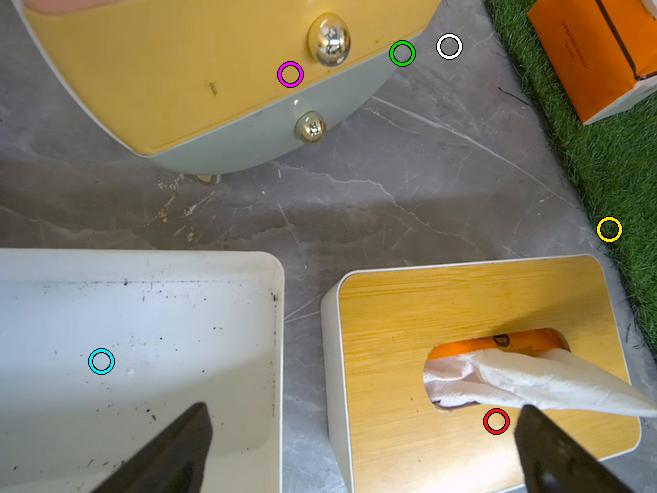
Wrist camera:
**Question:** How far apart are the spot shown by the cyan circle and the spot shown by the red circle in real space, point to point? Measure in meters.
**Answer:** 0.27 metres

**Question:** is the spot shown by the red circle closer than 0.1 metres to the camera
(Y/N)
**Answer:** N

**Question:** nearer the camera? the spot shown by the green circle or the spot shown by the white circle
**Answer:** the spot shown by the green circle

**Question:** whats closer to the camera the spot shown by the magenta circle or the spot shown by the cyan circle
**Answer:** the spot shown by the magenta circle

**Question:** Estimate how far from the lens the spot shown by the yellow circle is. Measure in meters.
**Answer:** 0.34 metres

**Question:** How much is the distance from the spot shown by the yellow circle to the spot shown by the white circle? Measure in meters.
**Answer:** 0.28 metres

